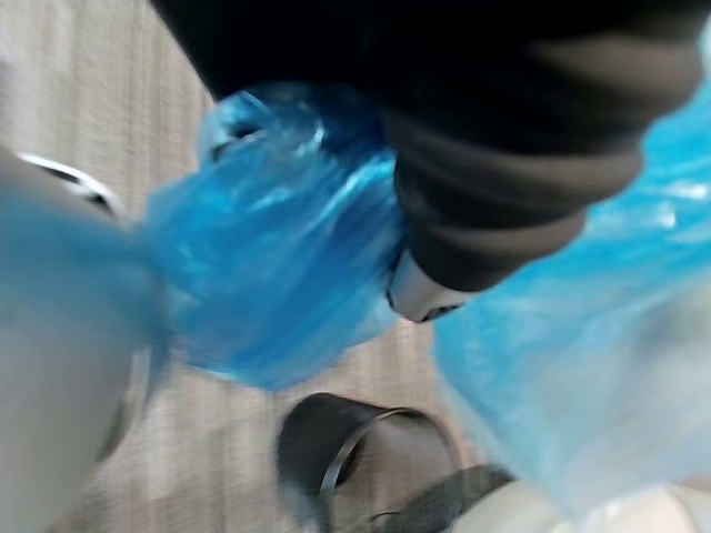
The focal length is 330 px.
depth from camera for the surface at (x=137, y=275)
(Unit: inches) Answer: 5.5 in
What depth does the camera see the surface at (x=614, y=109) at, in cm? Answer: 4.3 cm
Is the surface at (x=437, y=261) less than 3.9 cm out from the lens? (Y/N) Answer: N
